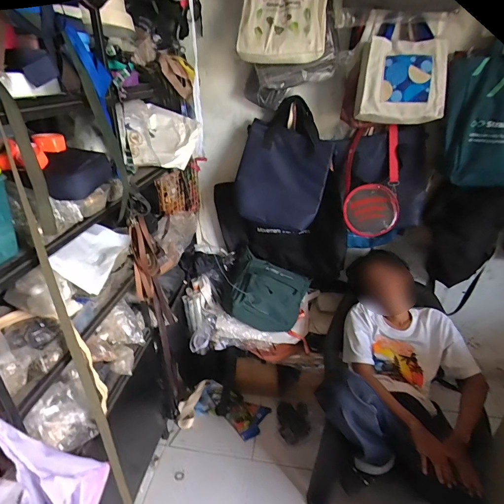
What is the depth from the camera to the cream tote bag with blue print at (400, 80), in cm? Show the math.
Edge pixels: (358, 79), (446, 79)
True size parallel to the image plane ≈ 29.7 cm
Size in pixels = 446 − 358 = 88 px
Focal length ≈ 340 px
Depth = focal length × true size ÷ size in pixels = 340 × 29.7 ÷ 88 = 114.8 cm
